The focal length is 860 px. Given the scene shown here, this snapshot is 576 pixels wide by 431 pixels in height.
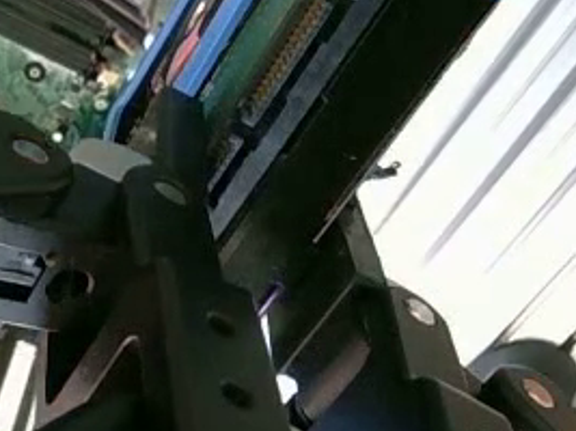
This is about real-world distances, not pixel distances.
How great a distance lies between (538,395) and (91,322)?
6.1 centimetres

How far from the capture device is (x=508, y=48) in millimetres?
473

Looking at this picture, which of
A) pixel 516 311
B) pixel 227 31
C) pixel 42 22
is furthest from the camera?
pixel 516 311

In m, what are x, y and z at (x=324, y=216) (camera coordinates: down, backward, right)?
(0.000, -0.138, 0.006)

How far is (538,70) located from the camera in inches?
18.94

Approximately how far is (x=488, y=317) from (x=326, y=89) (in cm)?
46.3

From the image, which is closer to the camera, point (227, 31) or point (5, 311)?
point (5, 311)

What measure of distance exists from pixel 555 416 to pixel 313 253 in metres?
0.043

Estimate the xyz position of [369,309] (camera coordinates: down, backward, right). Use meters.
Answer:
(0.014, -0.126, 0.012)

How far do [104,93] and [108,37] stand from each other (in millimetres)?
38

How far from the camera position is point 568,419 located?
117 millimetres

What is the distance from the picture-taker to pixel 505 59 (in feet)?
1.563

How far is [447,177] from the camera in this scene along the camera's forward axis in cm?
51.2

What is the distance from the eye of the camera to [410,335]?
0.118m

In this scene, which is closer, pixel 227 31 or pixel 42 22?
pixel 227 31

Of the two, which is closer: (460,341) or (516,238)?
(516,238)

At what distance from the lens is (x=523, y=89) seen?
0.486 metres

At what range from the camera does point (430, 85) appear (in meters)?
0.128

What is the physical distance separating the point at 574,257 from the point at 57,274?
48.2 cm

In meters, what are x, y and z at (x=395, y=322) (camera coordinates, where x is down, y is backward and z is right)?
(0.015, -0.120, 0.015)

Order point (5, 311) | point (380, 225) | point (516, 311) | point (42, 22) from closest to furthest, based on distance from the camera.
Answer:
point (5, 311) → point (42, 22) → point (380, 225) → point (516, 311)

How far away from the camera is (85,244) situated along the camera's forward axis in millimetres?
110

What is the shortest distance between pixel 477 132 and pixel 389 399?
1.329 feet
